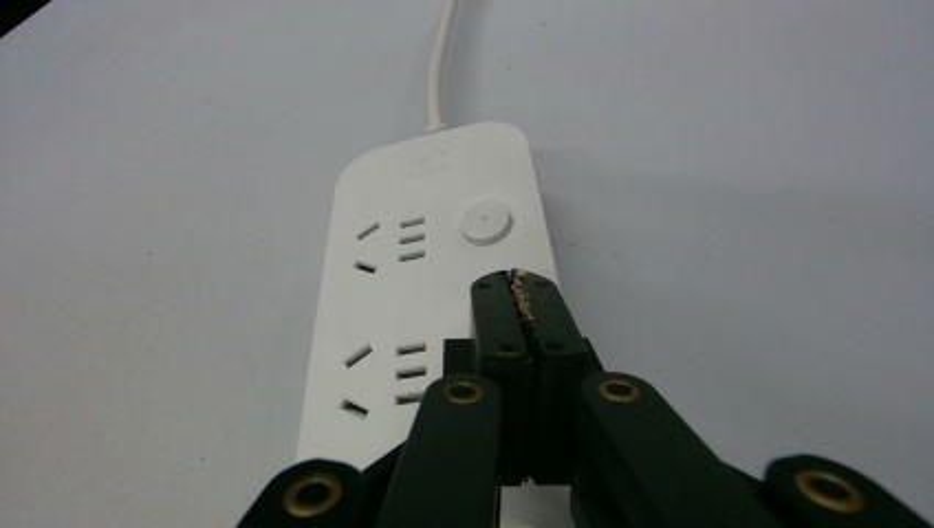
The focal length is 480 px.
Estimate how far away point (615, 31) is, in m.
0.224
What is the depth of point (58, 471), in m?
0.161
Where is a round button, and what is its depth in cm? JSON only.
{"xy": [487, 223], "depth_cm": 13.4}
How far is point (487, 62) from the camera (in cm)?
23.5
